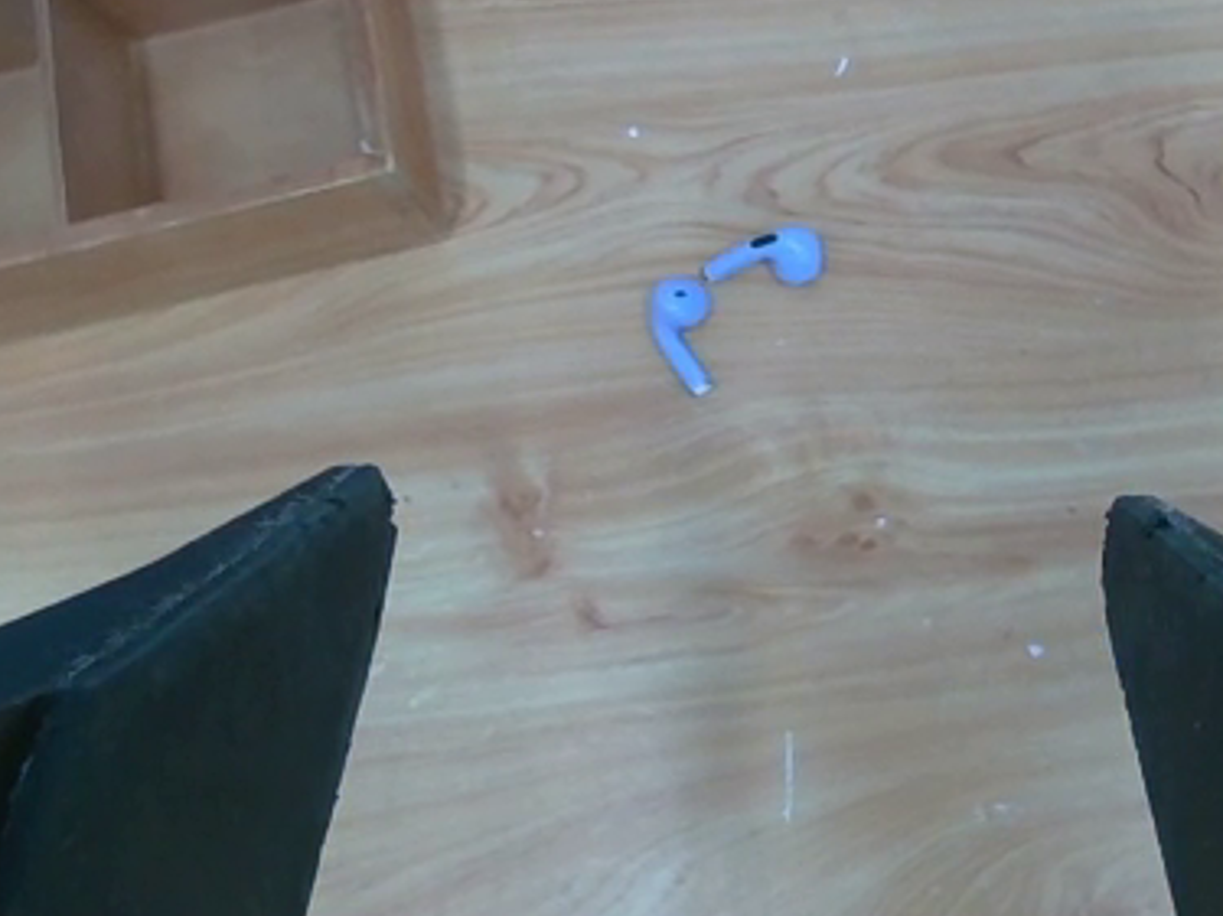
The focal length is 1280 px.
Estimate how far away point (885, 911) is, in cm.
31.3
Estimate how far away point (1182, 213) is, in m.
0.357
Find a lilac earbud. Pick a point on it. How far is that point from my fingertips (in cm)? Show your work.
Where the fingertips would meet: at (737, 515), depth ≈ 14.9 cm
Lilac earbud: at (676, 298), depth ≈ 35.0 cm
Ahead = object depth − fingertip depth = 35.0 − 14.9 = 20.1 cm
Right of the fingertips ≈ -1.8 cm
Down from the fingertips ≈ -3.5 cm
Straight-line distance = √(ahead² + right² + down²) = √(20.1² + (-1.8)² + (-3.5)²) = 20.5 cm
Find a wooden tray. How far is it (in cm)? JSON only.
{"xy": [154, 109], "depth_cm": 38.4}
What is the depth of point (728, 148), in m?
0.371
